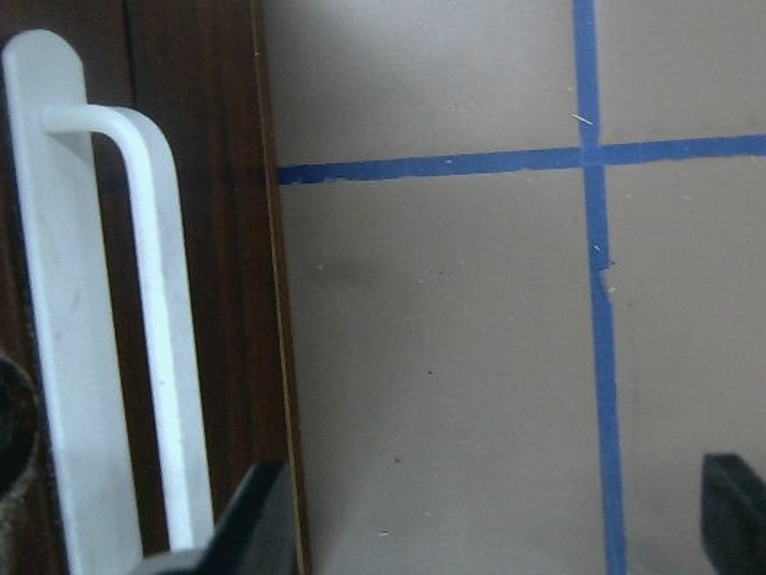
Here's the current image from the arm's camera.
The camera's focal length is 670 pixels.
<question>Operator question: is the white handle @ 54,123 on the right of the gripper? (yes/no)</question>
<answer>No</answer>
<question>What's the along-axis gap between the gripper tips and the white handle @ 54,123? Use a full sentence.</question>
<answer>The axial distance from the jaws to the white handle @ 54,123 is 31 mm.</answer>
